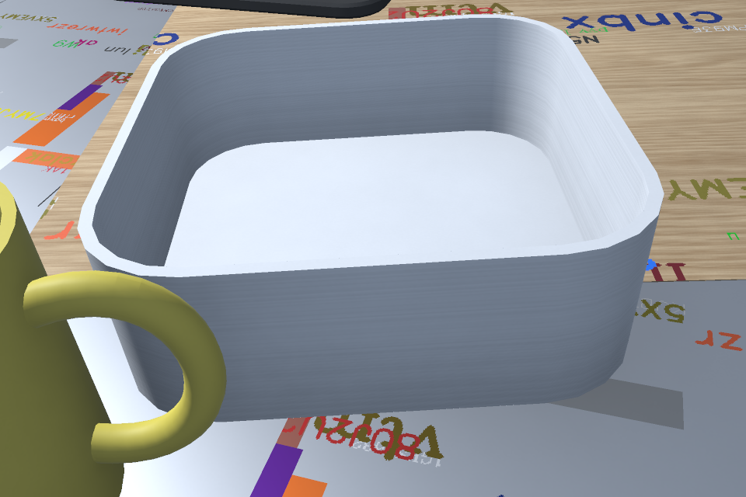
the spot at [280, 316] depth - 189 millimetres.
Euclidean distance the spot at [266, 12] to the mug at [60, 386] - 368 millimetres.
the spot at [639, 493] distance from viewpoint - 191 millimetres.
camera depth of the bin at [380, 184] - 306 millimetres.
